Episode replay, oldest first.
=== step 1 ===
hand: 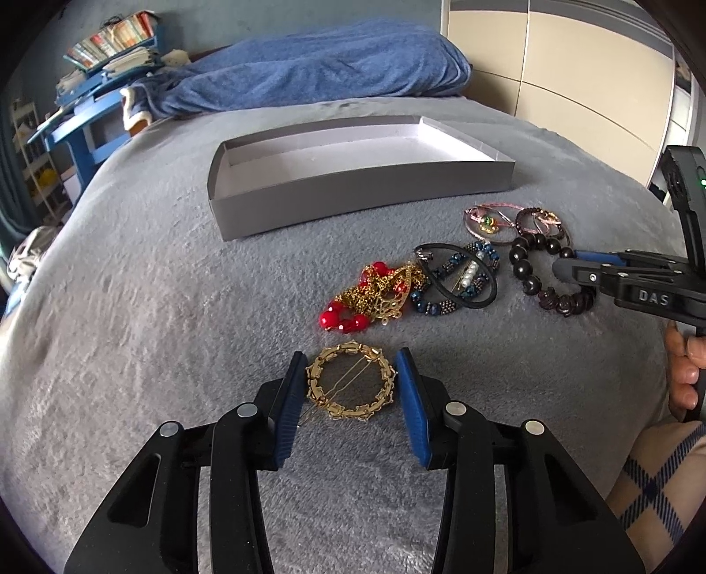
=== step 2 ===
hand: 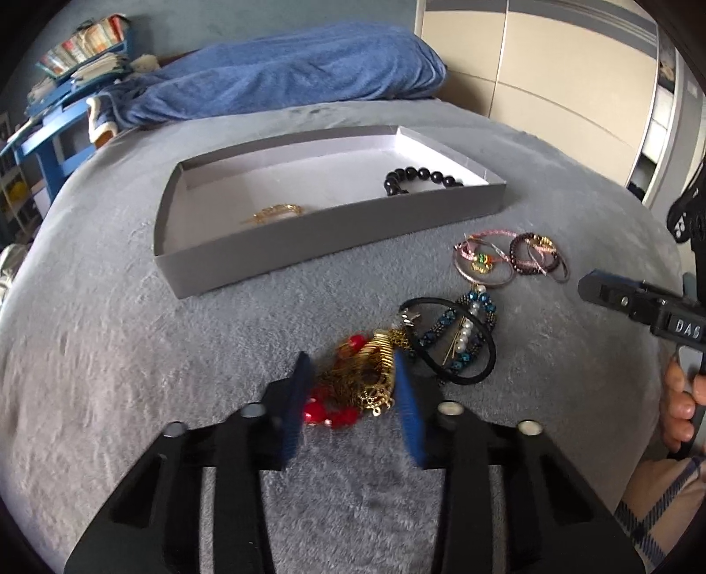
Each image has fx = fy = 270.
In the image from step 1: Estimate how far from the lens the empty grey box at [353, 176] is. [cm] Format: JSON {"estimate_cm": 18.3}
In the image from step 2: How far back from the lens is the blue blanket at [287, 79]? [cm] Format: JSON {"estimate_cm": 71.1}
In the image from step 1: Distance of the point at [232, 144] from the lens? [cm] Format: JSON {"estimate_cm": 28.3}
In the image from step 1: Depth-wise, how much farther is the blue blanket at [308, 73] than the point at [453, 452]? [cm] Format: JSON {"estimate_cm": 67.7}
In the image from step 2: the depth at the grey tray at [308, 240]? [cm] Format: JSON {"estimate_cm": 16.4}
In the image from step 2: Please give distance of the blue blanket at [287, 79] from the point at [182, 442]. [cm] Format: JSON {"estimate_cm": 103.0}
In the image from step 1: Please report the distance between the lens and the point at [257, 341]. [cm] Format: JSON {"estimate_cm": 13.0}
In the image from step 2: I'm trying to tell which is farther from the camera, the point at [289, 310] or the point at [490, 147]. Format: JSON {"estimate": "point at [490, 147]"}
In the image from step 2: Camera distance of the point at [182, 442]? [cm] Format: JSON {"estimate_cm": 5.7}
